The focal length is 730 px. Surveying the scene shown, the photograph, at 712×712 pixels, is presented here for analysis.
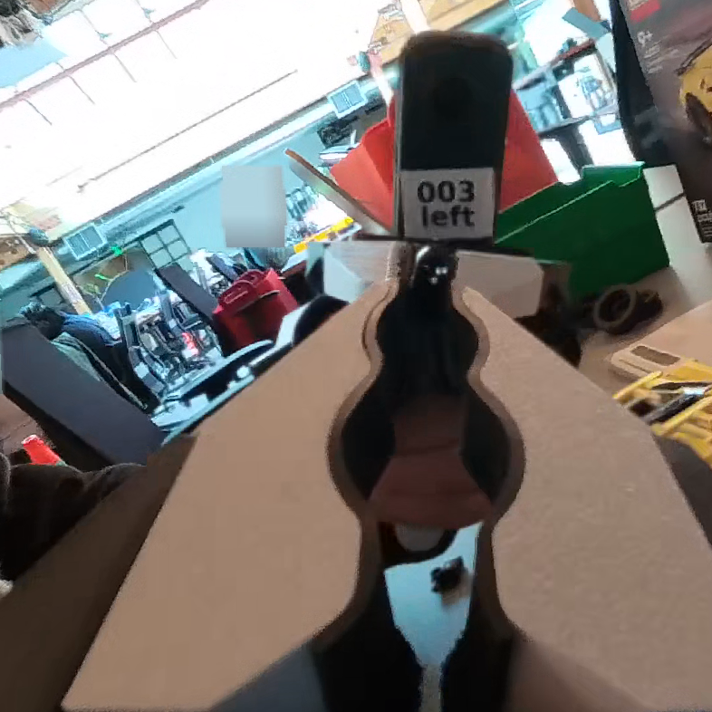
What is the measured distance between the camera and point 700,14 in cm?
56.2

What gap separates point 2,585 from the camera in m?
0.353

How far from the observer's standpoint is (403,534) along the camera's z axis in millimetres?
278

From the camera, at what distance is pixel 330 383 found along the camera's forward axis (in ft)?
0.348

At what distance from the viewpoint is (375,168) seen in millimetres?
1261

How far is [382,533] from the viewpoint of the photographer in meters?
0.281

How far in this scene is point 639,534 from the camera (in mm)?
77

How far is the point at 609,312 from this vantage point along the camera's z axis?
0.605m
